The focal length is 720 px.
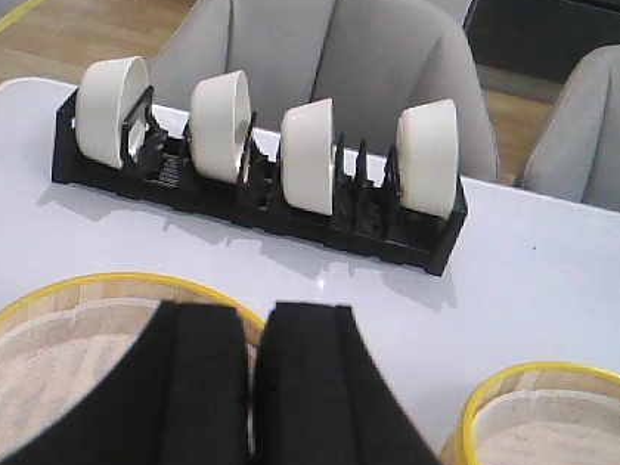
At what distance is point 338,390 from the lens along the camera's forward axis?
0.094 meters

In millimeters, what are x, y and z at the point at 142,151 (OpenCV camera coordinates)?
(-174, -84, 740)

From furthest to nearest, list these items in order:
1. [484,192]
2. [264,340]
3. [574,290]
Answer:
[484,192] → [574,290] → [264,340]

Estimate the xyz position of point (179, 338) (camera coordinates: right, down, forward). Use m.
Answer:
(-0.019, 0.015, 0.104)

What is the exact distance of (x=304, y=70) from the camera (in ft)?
3.379

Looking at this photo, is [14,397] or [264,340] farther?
[14,397]

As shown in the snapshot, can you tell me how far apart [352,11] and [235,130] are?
1.249ft

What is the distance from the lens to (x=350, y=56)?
102.5cm

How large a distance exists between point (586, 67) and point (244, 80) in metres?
0.573

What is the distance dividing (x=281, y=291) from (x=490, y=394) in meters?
0.208

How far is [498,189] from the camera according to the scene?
0.922 meters

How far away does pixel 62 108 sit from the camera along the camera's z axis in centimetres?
67.6

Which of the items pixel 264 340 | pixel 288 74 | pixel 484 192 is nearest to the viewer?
pixel 264 340

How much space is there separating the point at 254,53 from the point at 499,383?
0.620m

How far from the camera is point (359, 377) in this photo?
0.321 ft

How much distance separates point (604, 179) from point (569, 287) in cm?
35.5

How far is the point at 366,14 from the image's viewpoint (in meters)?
1.010

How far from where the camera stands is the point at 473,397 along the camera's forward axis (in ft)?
1.665

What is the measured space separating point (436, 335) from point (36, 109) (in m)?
0.508

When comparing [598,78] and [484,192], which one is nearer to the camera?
[484,192]

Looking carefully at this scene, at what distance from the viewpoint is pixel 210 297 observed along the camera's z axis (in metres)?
0.530

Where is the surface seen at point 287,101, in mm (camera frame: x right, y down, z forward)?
(-33, -189, 1034)
